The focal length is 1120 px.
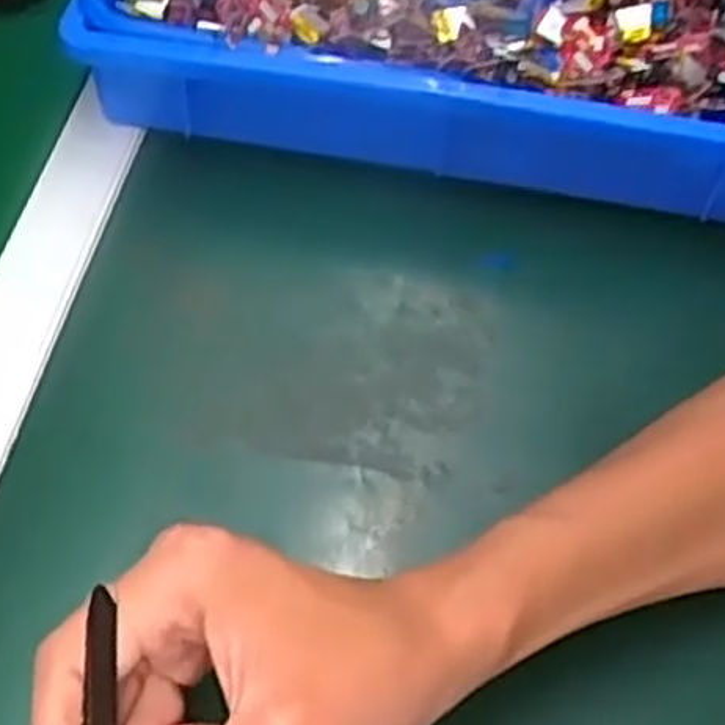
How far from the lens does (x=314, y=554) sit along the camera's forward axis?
434 millimetres

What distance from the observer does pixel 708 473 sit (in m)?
0.395

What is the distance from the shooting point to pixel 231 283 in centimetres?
51.6

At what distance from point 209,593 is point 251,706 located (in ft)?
0.104

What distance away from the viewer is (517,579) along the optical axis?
14.04 inches

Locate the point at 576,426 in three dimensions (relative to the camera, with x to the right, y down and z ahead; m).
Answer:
(0.087, 0.025, 0.472)

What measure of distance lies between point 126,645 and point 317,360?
0.199 metres

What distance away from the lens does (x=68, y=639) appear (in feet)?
1.008

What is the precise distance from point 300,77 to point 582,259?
15.5 cm

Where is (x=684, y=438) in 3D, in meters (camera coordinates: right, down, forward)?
(0.111, 0.026, 0.405)

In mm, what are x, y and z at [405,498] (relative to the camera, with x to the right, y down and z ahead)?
(16, 53, 447)

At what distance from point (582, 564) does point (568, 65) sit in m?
0.262

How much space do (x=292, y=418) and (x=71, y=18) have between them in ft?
0.725

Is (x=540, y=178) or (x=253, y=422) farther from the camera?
(x=540, y=178)

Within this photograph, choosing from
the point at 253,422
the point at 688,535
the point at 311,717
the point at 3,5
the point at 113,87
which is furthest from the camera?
the point at 3,5

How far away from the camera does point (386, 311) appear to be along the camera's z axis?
1.647 ft

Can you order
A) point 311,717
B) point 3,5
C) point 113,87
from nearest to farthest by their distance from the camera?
point 311,717
point 113,87
point 3,5

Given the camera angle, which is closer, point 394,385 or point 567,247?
point 394,385

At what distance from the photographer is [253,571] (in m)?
0.323

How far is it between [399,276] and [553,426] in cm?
9.8

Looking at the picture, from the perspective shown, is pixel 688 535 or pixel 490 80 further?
pixel 490 80

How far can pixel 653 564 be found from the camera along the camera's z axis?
0.387 meters

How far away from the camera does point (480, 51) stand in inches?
21.39
